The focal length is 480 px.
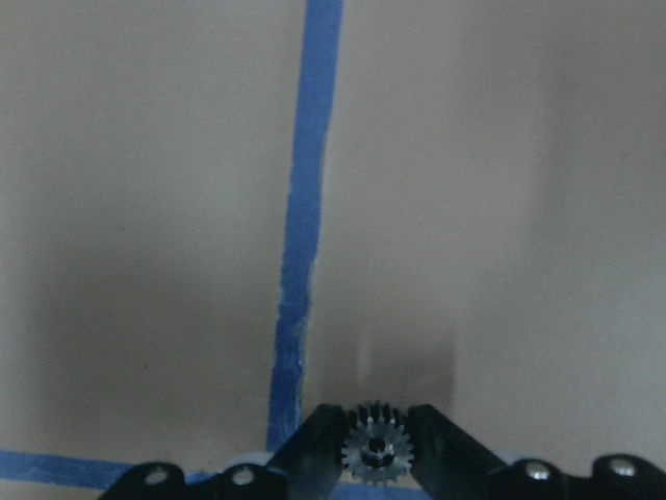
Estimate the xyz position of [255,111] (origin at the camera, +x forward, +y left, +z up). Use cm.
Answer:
(13.8, 2.3, 4.0)

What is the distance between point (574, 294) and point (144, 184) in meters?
0.131

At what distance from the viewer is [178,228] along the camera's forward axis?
14.3cm

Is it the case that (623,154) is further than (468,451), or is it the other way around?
(623,154)

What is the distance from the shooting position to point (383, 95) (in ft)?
0.448

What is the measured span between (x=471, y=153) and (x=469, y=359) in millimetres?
62

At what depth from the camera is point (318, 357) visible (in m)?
0.148

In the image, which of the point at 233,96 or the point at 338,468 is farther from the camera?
the point at 233,96

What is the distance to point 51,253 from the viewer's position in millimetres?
144

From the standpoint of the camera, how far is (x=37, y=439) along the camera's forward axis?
153mm

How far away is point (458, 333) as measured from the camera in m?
0.146

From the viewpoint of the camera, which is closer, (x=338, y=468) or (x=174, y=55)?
(x=338, y=468)

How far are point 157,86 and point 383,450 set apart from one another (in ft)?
0.387

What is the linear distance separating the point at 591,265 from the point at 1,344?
0.181 metres

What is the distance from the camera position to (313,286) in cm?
14.5

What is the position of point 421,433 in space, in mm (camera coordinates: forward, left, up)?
(127, -23, -48)

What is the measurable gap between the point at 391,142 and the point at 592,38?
6.2cm

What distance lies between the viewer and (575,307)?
0.144 meters

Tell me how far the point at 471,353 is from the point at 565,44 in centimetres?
9.2

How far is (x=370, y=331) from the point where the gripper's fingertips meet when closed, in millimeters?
36

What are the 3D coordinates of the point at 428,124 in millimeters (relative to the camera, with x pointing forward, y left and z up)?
(137, -26, 36)

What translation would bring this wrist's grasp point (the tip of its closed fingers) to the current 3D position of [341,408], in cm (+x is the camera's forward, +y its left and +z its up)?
(-2.4, 1.1, 1.3)

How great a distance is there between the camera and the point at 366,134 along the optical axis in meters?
0.138

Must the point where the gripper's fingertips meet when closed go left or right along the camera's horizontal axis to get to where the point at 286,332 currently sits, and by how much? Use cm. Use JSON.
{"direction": "left", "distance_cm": 2.7}
